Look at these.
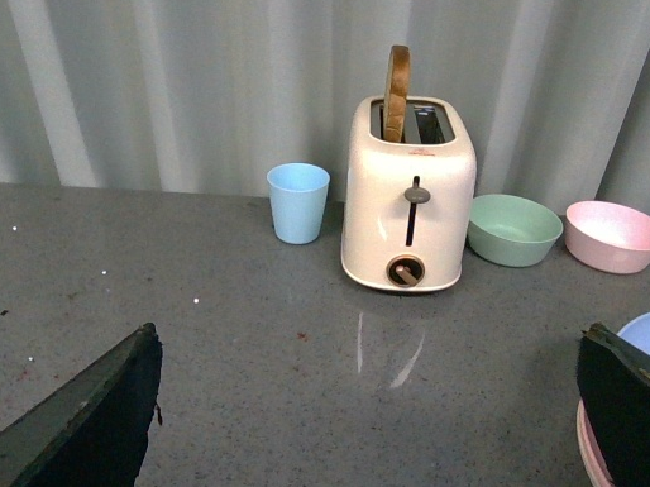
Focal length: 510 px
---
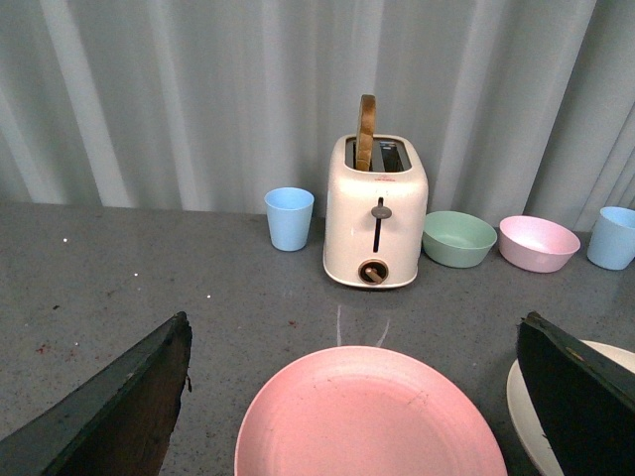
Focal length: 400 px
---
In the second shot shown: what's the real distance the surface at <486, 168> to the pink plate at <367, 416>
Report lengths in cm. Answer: About 48.9 centimeters
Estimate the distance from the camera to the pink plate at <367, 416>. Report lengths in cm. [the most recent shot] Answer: About 39.5 centimeters
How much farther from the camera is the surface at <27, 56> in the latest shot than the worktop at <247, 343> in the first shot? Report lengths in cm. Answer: 14.6 centimeters
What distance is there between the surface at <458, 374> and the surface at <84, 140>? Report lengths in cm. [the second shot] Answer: About 70.0 centimeters
